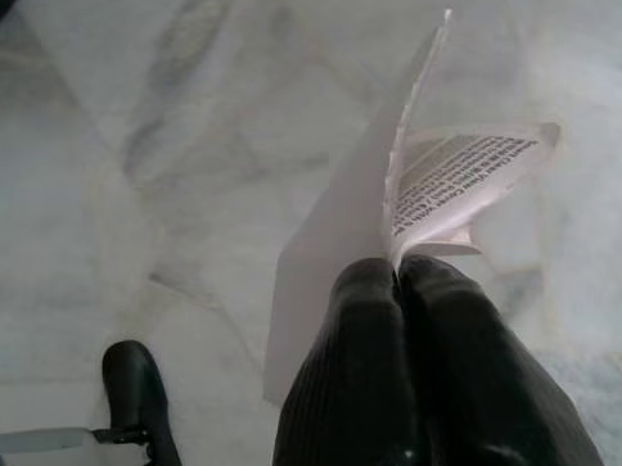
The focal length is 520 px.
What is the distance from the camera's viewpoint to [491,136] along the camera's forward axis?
5.40 inches

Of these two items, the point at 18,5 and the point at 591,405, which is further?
the point at 18,5

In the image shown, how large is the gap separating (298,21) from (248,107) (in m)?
0.142

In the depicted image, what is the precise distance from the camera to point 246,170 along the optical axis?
72.8 centimetres

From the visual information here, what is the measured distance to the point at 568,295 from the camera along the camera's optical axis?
65.4cm

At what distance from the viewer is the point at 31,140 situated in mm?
812

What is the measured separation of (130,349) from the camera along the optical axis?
688mm

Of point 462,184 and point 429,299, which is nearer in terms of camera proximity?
point 429,299

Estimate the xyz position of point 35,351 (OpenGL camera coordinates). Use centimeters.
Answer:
(-37.3, -16.0, -72.5)

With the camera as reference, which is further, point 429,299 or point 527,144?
point 527,144

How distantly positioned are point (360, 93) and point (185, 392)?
464 millimetres

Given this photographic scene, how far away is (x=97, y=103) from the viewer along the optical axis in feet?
2.586

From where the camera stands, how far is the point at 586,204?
671mm

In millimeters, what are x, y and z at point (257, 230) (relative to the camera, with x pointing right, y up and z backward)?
(-71, 3, -715)

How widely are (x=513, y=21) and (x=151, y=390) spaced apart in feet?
2.246

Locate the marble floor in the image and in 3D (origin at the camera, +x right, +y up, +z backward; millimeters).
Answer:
[148,95], at (-232, 196, -767)

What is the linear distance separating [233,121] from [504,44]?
385 millimetres

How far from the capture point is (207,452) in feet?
2.222
